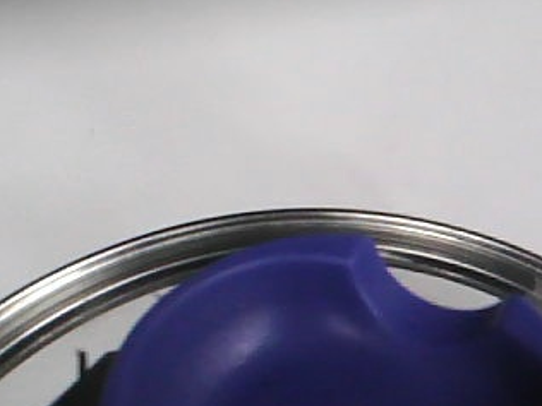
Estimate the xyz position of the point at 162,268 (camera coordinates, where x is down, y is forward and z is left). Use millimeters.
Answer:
(13, 178, 22)

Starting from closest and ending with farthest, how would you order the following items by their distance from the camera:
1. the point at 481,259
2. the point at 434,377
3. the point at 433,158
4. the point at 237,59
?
the point at 434,377, the point at 481,259, the point at 237,59, the point at 433,158

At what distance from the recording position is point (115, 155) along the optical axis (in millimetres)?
385

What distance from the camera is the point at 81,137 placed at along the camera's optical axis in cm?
37.4

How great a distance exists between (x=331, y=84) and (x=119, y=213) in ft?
0.392

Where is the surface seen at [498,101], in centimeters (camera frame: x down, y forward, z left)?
(-5.8, 47.2, -13.0)

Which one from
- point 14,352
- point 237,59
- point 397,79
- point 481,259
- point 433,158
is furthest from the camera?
point 433,158

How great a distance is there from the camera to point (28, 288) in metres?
0.172

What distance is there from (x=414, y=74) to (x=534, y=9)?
0.268 feet

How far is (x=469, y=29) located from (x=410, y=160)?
77 millimetres

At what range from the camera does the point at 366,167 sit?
45.0 cm

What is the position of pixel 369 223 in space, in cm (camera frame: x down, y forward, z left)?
(0.5, 18.7, -2.2)

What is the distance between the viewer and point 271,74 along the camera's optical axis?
401 mm

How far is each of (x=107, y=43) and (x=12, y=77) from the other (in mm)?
40

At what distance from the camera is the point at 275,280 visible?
106mm

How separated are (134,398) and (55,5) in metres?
0.277

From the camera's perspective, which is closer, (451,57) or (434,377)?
(434,377)

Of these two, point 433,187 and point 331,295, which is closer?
point 331,295

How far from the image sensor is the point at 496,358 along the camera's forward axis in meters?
0.099

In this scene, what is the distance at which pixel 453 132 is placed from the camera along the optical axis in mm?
467

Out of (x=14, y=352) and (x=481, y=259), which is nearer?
(x=14, y=352)

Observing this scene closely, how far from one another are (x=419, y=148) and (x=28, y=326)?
1.058ft

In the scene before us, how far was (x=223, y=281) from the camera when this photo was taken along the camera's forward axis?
10.5cm
